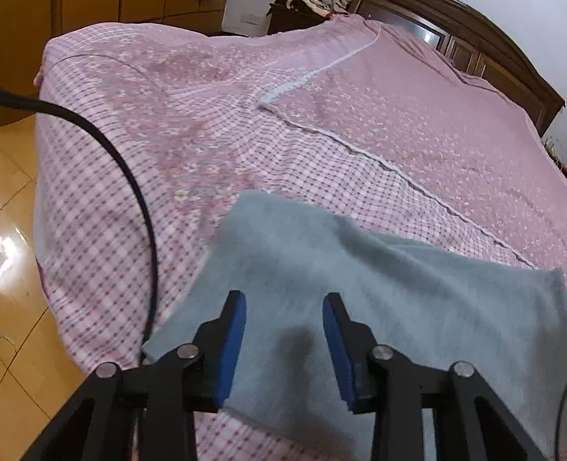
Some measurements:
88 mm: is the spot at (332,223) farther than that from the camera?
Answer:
yes
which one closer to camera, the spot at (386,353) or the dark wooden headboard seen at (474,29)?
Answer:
spot at (386,353)
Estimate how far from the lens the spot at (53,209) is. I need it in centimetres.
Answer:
12
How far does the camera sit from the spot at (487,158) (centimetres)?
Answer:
40
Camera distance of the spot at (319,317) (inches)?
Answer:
6
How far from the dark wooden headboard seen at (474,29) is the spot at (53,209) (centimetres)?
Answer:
238
